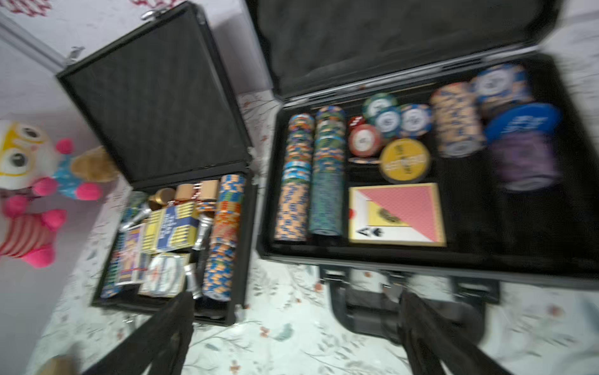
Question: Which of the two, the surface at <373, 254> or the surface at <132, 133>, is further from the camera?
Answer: Of the surface at <373, 254> and the surface at <132, 133>, the one sitting further away is the surface at <132, 133>.

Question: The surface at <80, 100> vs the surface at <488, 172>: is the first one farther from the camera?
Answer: yes

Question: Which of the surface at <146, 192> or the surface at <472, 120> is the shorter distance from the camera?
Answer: Of the surface at <146, 192> and the surface at <472, 120>, nearest the camera position is the surface at <472, 120>.

